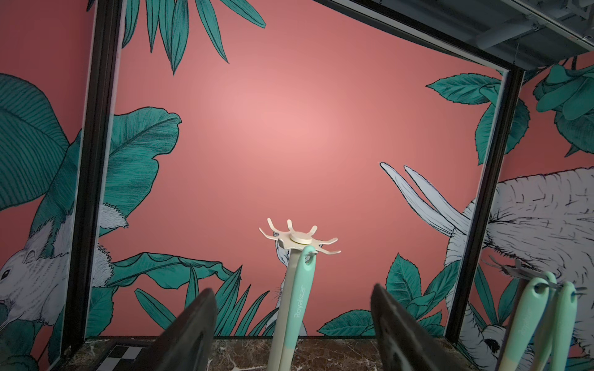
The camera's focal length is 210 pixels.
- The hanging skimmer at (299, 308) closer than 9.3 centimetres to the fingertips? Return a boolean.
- False
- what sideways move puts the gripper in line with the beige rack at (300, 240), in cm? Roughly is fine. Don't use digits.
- One centimetre to the right
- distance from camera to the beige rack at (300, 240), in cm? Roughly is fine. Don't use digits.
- Twenty-four centimetres
